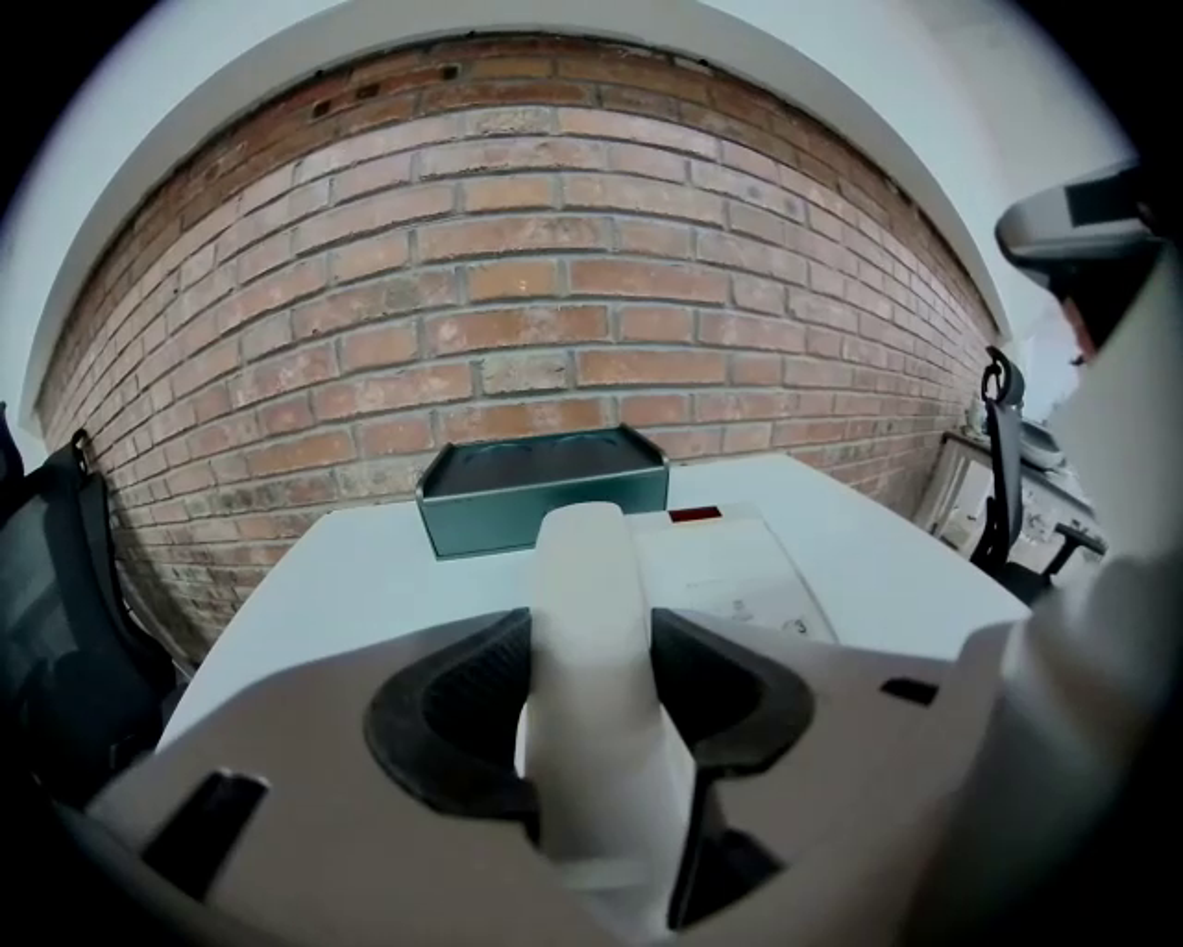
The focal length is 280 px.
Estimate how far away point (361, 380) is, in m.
0.294
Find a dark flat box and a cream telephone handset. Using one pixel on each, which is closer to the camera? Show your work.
Dark flat box: at (540, 487), depth ≈ 24.6 cm
Cream telephone handset: at (596, 687), depth ≈ 8.1 cm
Depths: 8.1 < 24.6
Answer: cream telephone handset
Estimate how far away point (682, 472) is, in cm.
43.5
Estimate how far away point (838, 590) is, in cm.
19.4
